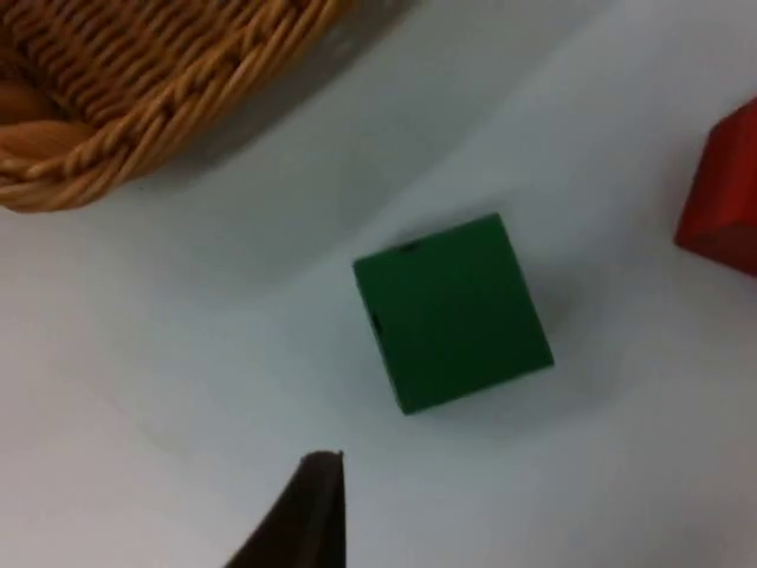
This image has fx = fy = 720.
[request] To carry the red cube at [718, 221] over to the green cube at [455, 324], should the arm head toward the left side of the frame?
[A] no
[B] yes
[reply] [B] yes
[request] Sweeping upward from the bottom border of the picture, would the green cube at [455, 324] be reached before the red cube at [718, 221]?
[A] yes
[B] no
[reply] [A] yes
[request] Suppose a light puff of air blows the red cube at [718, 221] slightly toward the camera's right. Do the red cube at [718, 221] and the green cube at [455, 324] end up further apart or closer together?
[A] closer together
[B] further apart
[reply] [B] further apart
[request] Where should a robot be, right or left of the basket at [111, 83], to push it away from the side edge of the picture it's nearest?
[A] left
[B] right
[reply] [A] left
